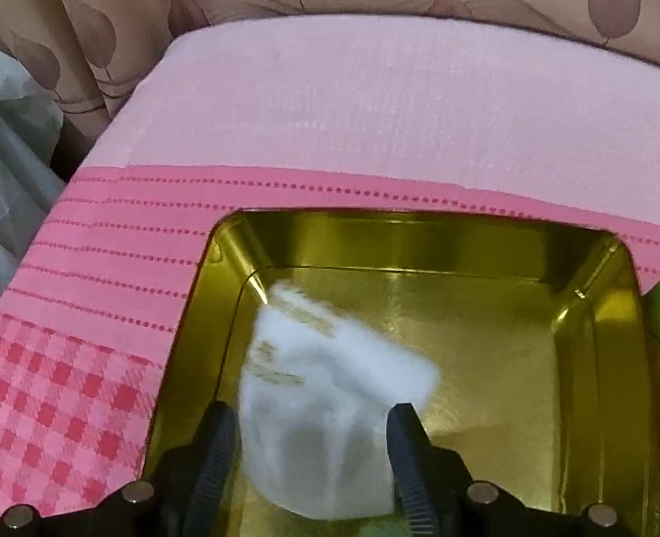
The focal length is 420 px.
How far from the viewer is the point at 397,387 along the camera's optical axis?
0.419ft

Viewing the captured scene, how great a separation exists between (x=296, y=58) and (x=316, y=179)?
0.15 metres

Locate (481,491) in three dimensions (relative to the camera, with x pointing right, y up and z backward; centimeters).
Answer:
(3.2, -4.5, -7.3)

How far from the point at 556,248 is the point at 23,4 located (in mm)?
508

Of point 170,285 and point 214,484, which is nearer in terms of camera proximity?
point 214,484

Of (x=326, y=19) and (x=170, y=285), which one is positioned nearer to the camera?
(x=170, y=285)

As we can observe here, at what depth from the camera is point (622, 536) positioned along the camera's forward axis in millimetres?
54

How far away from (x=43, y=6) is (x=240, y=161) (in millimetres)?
322

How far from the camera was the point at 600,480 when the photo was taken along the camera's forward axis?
0.424 feet

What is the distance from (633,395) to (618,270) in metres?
0.05

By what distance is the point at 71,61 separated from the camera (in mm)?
357

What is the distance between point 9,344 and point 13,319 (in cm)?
1.9

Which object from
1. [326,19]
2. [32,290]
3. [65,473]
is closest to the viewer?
[65,473]

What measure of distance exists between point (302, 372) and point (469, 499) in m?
0.07

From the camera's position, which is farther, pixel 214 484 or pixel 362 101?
pixel 362 101

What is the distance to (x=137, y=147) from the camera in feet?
0.95

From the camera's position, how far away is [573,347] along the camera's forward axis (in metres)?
0.17

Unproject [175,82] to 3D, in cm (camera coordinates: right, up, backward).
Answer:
(-13.7, 17.1, -33.2)

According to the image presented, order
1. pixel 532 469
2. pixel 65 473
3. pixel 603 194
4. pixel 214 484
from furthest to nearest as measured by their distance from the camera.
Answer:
pixel 603 194
pixel 65 473
pixel 532 469
pixel 214 484

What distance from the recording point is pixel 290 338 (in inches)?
5.06

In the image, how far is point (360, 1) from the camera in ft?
1.09

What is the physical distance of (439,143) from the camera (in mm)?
243

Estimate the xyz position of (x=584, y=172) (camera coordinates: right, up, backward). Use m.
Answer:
(0.157, 0.061, -0.218)
